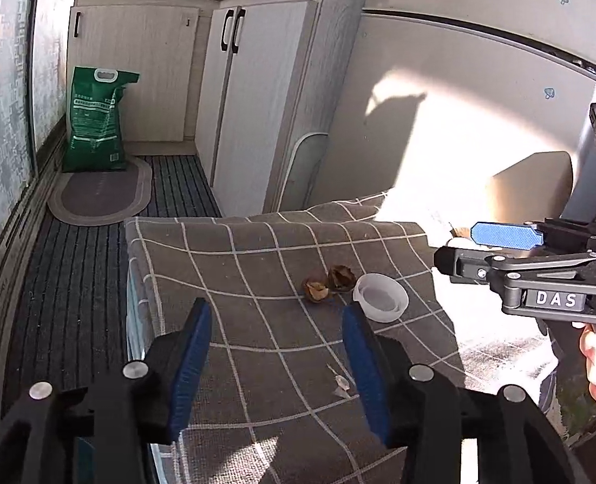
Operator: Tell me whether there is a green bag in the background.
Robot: Yes, a green bag stands on the floor near the cabinets.
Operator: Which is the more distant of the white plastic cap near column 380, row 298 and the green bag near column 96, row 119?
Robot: the green bag
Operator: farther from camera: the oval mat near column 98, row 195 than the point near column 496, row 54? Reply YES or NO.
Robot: YES
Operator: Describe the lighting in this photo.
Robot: Bright, patchy sunlight with strong shadows.
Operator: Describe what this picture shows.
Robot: A gripper's fingers reach over a grey checked cloth holding a small round white container and two brown pieces that look like nutshells, with another gripper at the right and pale cabinets and a green bag in the background.
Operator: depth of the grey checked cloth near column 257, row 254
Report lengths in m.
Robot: 0.232 m
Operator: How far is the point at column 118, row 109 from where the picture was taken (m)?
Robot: 1.147 m
